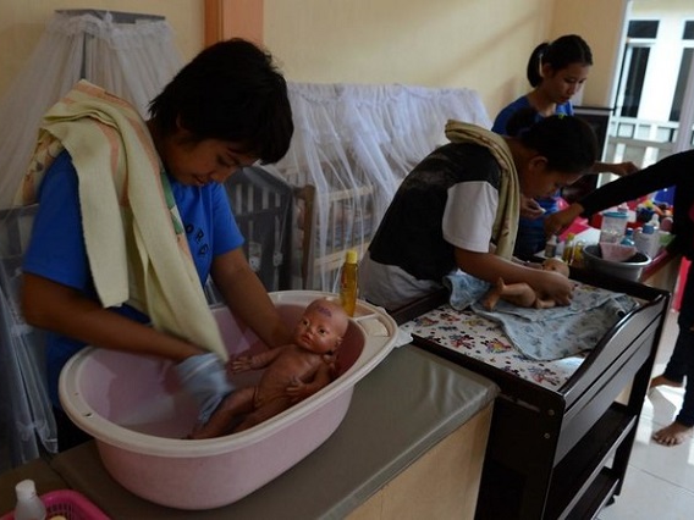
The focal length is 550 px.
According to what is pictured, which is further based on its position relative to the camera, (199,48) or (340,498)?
(199,48)

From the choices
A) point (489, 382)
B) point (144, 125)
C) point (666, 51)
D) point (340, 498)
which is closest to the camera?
point (340, 498)

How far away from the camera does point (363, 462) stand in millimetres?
892

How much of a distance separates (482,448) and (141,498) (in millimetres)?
722

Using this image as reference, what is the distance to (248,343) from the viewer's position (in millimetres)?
1219

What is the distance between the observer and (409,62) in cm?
404

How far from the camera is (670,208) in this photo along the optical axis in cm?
278

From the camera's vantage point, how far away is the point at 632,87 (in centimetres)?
529

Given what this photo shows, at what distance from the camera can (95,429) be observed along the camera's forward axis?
2.32ft

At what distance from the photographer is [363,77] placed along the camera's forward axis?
12.1 feet

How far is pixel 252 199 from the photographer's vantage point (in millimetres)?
2623

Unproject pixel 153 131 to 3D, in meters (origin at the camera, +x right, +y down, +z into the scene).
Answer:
(-0.35, -0.23, 0.99)

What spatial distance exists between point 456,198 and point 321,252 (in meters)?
1.51

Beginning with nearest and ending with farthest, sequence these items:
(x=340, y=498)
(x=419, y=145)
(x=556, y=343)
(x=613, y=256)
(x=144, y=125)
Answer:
1. (x=340, y=498)
2. (x=144, y=125)
3. (x=556, y=343)
4. (x=613, y=256)
5. (x=419, y=145)

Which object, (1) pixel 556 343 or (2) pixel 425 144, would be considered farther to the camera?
(2) pixel 425 144

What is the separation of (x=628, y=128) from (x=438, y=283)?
472cm

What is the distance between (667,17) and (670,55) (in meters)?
0.33

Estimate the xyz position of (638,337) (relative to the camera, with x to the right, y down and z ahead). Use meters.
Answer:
(0.79, 0.21, 1.52)

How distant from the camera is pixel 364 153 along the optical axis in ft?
10.9

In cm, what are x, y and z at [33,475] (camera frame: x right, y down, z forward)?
(-48, 33, 83)

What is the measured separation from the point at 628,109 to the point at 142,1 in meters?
4.65

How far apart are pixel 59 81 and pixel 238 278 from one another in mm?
1417

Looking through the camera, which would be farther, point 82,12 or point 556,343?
point 82,12
